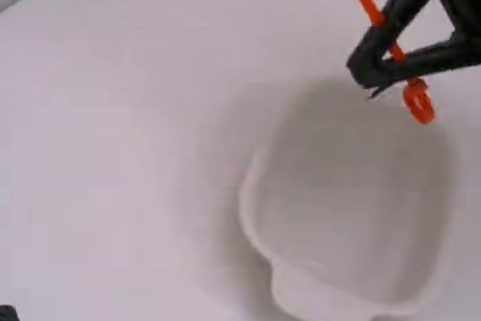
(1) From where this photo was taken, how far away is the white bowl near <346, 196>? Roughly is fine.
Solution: 15 inches.
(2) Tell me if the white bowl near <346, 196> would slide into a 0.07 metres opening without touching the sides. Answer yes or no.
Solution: No.
